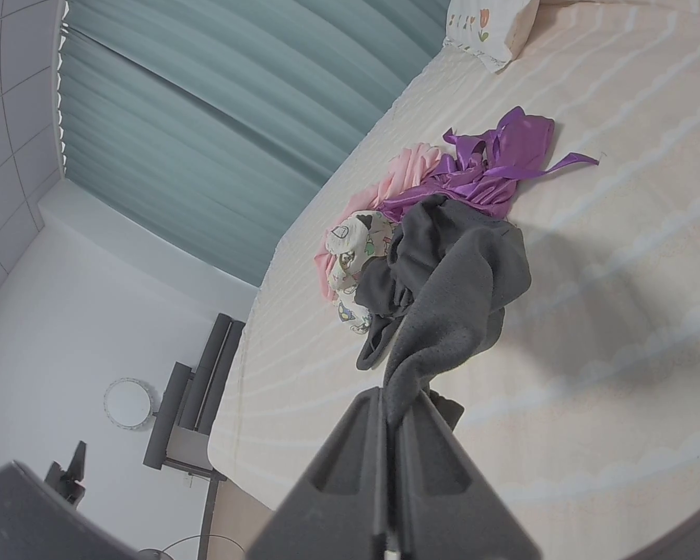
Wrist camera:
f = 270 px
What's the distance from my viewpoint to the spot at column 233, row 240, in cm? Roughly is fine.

Approx. 255 centimetres

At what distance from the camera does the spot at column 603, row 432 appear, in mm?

Approx. 129 millimetres

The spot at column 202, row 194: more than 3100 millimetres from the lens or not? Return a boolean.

False

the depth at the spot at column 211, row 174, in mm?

Approx. 1957 millimetres

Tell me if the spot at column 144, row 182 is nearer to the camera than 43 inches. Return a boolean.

False

